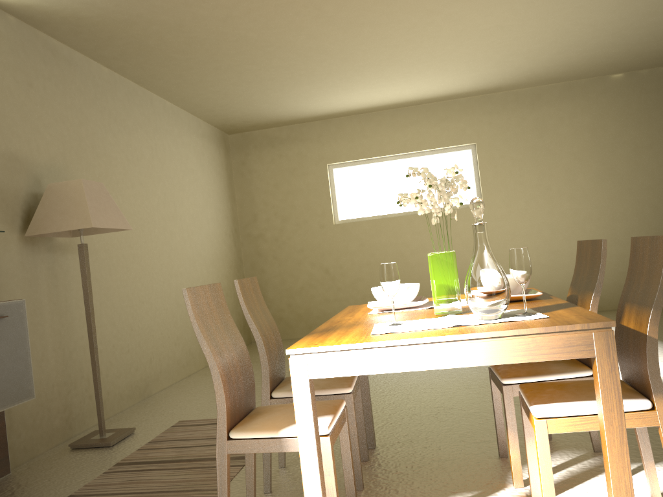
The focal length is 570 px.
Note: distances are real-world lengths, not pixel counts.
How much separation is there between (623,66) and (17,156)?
6715 mm

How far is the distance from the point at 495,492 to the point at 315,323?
5.65 metres

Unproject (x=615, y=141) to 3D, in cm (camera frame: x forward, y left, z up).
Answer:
(732, -362, 137)

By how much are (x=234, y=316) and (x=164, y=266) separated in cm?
196

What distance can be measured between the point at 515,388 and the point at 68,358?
3191mm

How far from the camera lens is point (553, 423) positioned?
1.95 meters

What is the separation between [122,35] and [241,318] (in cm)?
428

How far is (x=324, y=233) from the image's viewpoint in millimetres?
7985

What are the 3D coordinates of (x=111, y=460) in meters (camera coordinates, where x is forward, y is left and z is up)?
(3.48, 1.34, -1.29)

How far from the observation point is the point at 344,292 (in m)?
7.94

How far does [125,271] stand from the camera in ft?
16.6

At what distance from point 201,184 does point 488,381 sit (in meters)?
4.22

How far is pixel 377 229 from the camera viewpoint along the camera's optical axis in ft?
25.8

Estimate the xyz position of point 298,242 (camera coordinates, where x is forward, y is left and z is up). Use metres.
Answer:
(8.05, 0.47, 0.08)

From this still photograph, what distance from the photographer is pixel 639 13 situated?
5.30m

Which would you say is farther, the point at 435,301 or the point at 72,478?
the point at 72,478

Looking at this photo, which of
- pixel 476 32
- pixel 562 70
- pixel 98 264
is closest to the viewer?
pixel 98 264

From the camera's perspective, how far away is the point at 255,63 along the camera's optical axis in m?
5.47

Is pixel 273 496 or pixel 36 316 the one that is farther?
pixel 36 316

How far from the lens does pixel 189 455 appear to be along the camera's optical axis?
3.39 m

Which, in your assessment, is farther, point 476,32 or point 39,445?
point 476,32

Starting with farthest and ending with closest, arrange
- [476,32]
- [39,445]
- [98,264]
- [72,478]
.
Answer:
1. [476,32]
2. [98,264]
3. [39,445]
4. [72,478]

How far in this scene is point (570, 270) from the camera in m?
7.42
